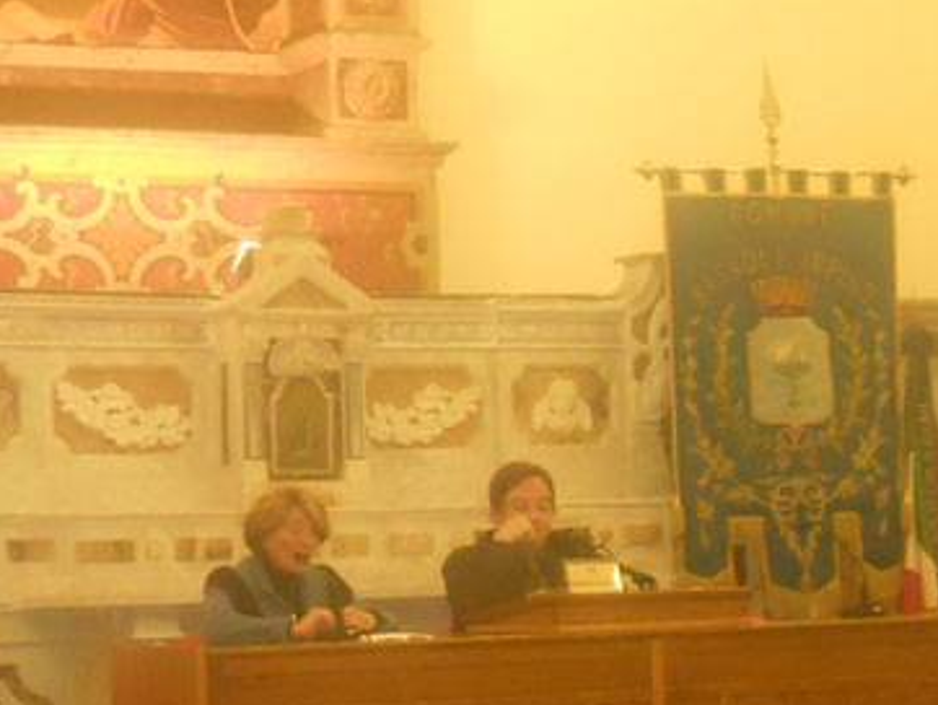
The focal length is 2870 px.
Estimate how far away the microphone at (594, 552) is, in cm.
765.0
